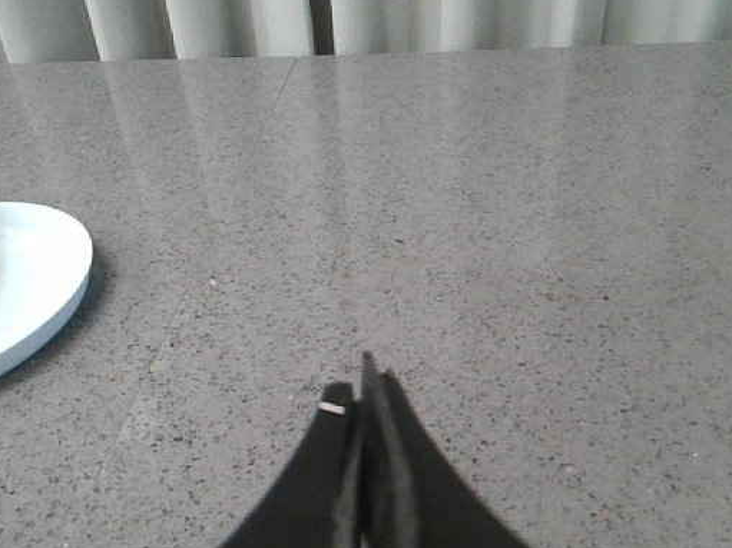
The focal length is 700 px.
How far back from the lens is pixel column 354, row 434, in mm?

Around 94 mm.

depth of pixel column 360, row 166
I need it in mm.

Approximately 531 mm.

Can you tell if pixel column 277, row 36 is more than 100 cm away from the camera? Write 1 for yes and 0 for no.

0

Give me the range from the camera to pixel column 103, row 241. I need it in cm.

46.4 cm, roughly.

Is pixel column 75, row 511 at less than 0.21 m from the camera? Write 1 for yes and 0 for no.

0

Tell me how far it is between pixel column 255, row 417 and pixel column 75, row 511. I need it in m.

About 0.083 m, straight-line.

